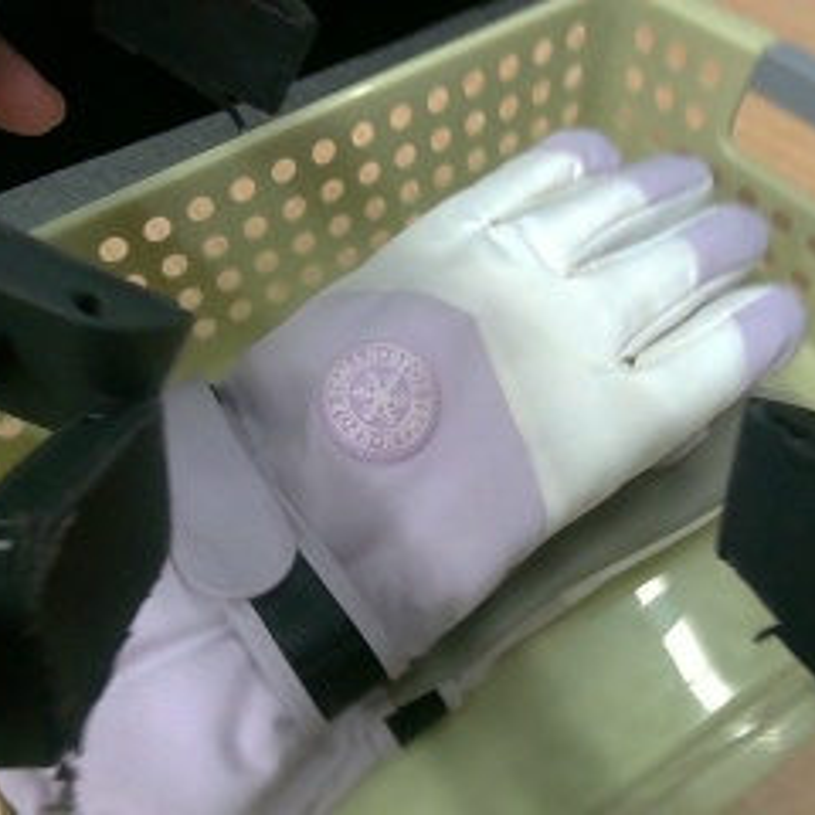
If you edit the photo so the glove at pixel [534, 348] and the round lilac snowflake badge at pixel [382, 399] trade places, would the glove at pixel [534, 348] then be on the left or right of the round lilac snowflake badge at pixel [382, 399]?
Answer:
Left
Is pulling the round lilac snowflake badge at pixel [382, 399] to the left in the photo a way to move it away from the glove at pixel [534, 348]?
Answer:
Yes
